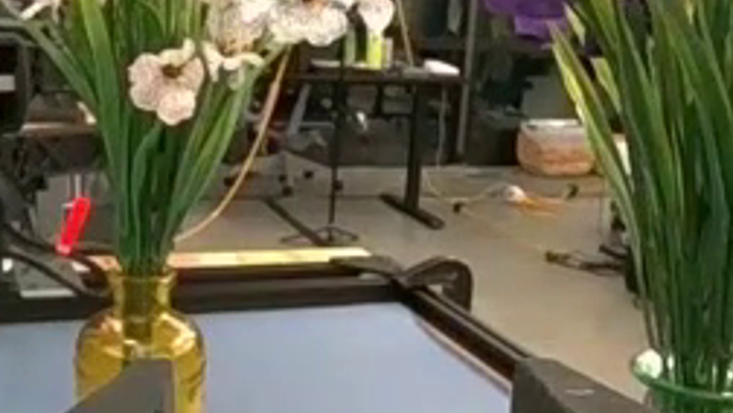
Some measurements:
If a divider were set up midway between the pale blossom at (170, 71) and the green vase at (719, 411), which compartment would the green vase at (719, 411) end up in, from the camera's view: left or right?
Right.

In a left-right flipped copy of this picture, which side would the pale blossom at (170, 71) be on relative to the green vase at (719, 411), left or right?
Right.

